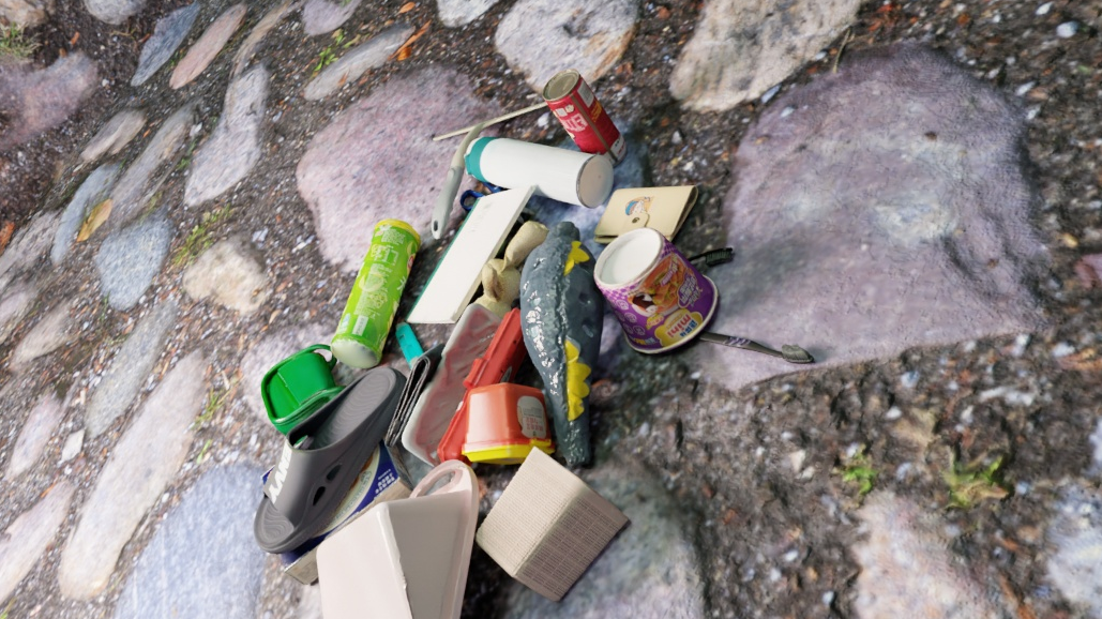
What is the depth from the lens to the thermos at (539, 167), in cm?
130.2
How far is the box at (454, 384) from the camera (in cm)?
113.8
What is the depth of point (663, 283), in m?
0.991
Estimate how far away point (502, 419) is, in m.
1.007
